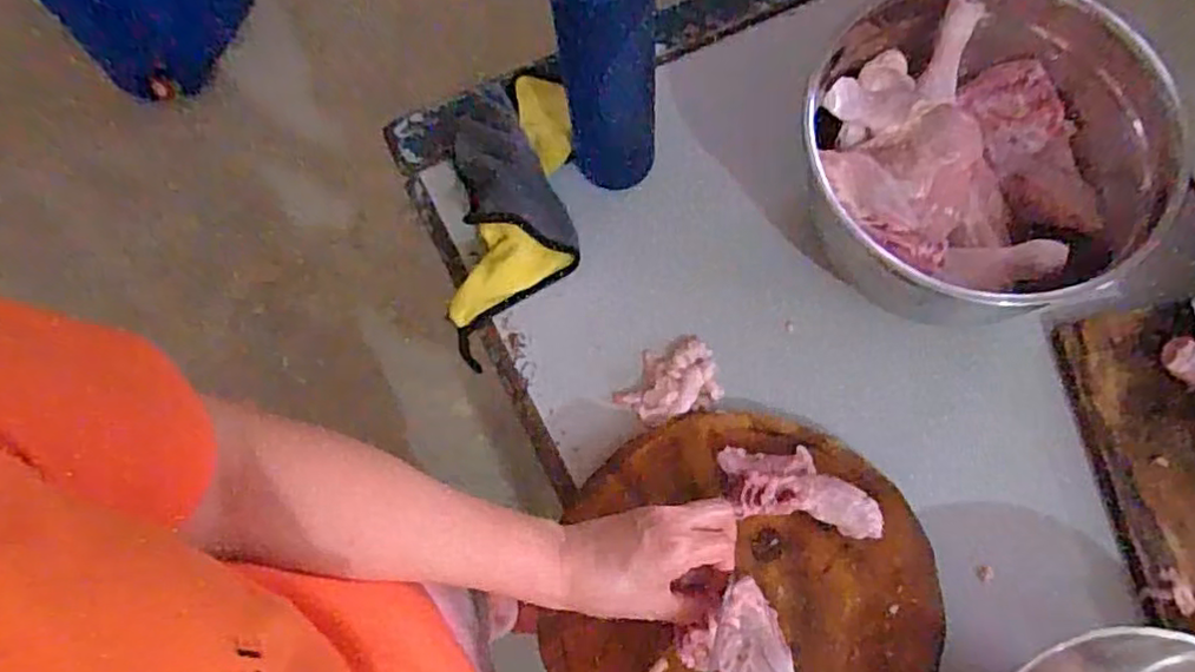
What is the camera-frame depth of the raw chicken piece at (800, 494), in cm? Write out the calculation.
Edge pixels: (721, 471), (879, 505)
Real span parallel to the image plane ≈ 12.1 cm
Span in pixels = √((879 - 721)² + (505 - 471)²) = 162 px
Focal length ≈ 750 px
Depth = focal length · real span / span in pixels = 750 · 12.1 / 162 = 56.0 cm
